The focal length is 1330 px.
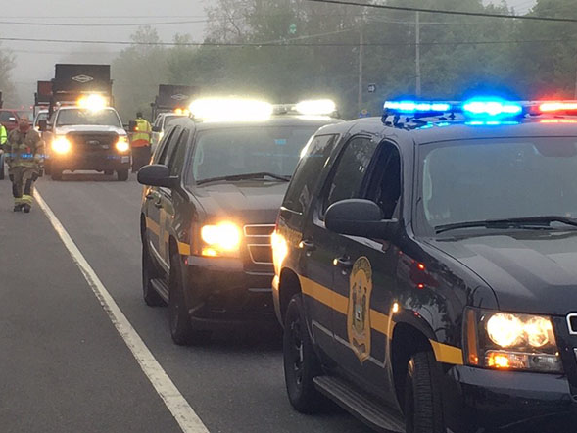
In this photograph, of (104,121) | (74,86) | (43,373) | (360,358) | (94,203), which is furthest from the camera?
(74,86)

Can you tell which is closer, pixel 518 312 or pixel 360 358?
pixel 518 312

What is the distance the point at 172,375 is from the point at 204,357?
777 millimetres

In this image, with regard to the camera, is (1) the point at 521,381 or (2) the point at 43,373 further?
(2) the point at 43,373

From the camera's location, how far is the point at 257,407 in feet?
26.7

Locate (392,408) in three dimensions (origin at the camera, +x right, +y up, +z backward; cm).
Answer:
(49, -91, -629)

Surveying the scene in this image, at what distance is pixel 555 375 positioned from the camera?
16.6ft

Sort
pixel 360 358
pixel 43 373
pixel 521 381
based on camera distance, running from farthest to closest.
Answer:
pixel 43 373 → pixel 360 358 → pixel 521 381

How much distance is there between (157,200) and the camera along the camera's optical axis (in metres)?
12.0

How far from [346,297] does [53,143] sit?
29.4 meters

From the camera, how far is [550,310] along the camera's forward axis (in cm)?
508

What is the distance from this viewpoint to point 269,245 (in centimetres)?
990

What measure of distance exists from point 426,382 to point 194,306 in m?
4.54

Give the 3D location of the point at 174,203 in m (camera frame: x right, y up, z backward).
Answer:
(-0.94, 0.11, -11.00)

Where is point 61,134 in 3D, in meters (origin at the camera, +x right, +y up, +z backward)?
(-6.03, 2.17, -35.17)

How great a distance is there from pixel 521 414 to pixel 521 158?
1.87 m

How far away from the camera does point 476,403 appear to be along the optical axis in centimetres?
514

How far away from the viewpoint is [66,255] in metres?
17.1

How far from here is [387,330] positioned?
20.0 ft

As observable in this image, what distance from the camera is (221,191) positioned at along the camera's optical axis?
1062 centimetres

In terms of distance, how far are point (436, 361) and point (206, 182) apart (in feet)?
19.2

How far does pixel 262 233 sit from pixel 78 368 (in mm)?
1686

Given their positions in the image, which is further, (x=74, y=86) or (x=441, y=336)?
(x=74, y=86)
